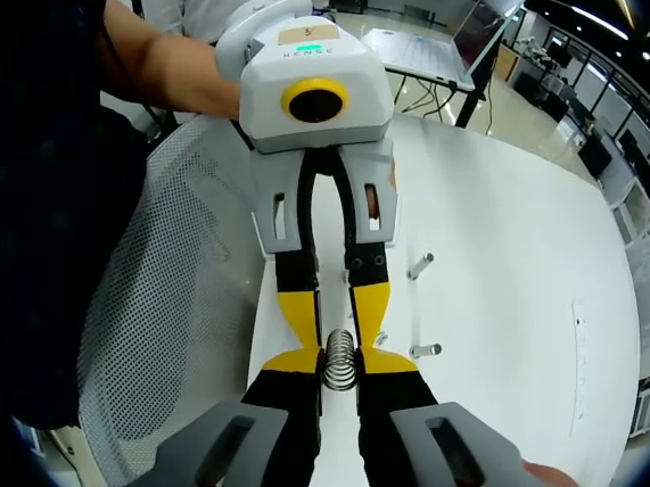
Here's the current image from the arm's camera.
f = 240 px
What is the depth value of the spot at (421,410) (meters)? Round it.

0.05 meters

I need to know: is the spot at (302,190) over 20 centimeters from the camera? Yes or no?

no

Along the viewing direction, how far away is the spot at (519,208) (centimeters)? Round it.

37 centimeters

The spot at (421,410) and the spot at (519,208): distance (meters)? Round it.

0.49 meters

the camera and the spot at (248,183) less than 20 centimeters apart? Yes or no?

no

